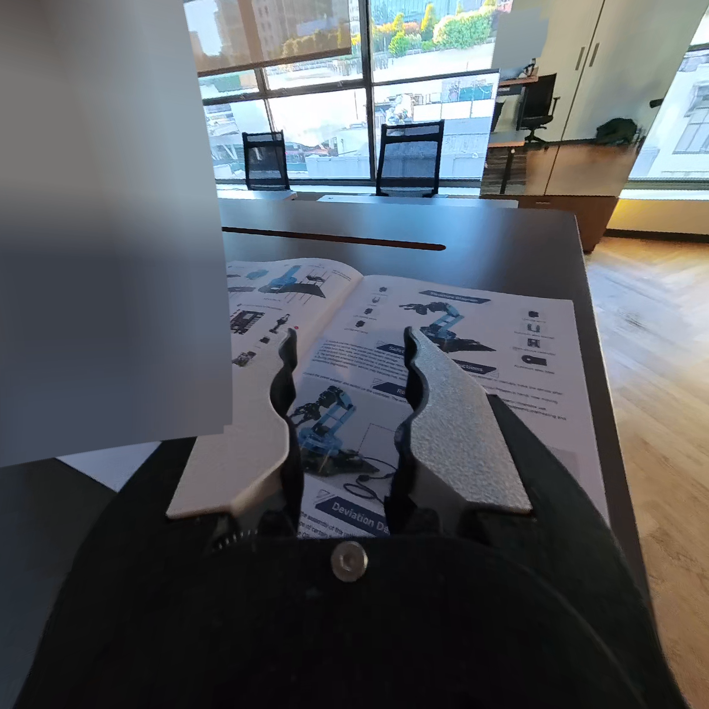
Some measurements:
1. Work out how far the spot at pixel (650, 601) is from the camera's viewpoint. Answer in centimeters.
12 centimeters
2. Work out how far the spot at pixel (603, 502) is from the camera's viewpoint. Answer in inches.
6 inches
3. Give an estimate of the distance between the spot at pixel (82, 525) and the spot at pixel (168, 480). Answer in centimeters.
16 centimeters
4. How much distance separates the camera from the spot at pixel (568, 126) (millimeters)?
2021 millimeters
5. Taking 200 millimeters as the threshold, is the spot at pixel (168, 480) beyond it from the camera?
no
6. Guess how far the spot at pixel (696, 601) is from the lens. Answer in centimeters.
87 centimeters
